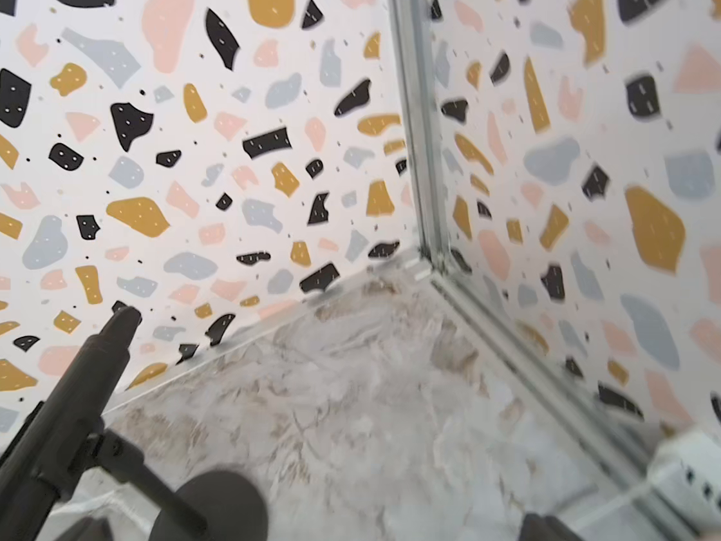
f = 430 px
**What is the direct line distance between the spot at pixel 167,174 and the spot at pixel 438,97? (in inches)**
approximately 12.0 inches

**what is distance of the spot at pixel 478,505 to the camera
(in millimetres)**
approximately 354 millimetres

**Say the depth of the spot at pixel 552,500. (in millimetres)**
approximately 349 millimetres

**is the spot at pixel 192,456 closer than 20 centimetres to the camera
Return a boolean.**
false

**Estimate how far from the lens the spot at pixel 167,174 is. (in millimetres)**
approximately 441 millimetres

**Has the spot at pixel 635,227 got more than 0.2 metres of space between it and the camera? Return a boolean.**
true

